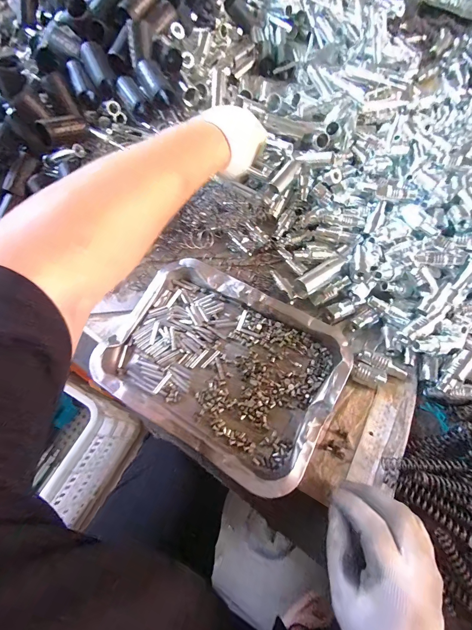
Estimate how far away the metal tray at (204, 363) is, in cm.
32.9
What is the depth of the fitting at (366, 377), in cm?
32.4
